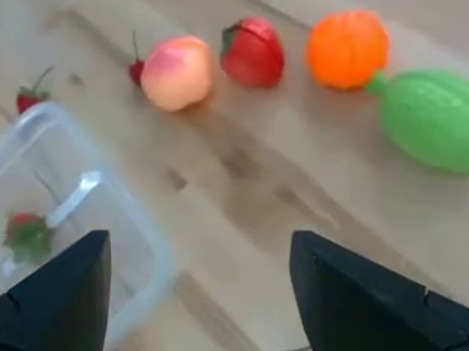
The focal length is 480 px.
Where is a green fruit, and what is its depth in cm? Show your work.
Pixel: (440, 117)
Opposite edges: (411, 156), (459, 76)
Size in pixels = sqrt((459 - 411)^2 + (156 - 76)^2) = 93 px
True size ≈ 5.0 cm
Depth = focal length * true size / size in pixels = 480 * 5.0 / 93 = 25.8 cm
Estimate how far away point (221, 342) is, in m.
0.310
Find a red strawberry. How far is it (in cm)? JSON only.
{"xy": [30, 96], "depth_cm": 44.8}
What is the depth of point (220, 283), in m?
0.322
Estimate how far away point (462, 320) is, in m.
0.066
